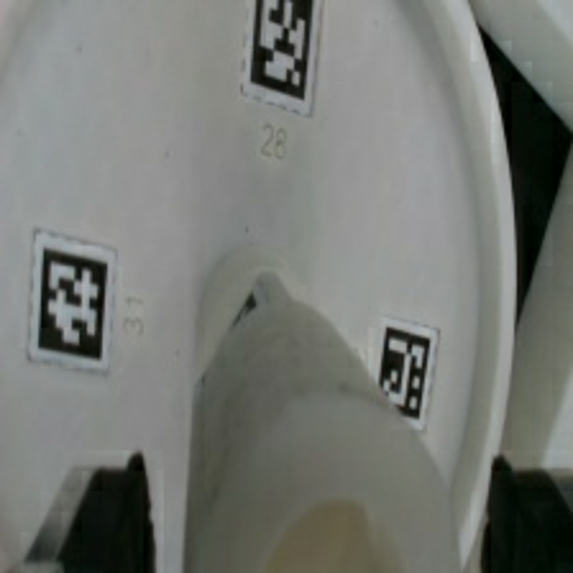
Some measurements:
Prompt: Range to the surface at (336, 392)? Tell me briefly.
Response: From the lens, the surface at (336, 392) is about 5.7 centimetres away.

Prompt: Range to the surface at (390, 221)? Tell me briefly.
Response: From the lens, the surface at (390, 221) is about 15.5 centimetres away.

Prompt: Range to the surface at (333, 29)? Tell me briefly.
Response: From the lens, the surface at (333, 29) is about 14.2 centimetres away.

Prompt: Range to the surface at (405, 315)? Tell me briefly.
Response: From the lens, the surface at (405, 315) is about 16.1 centimetres away.

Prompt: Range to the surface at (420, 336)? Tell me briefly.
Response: From the lens, the surface at (420, 336) is about 16.3 centimetres away.

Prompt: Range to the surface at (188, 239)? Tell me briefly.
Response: From the lens, the surface at (188, 239) is about 14.0 centimetres away.

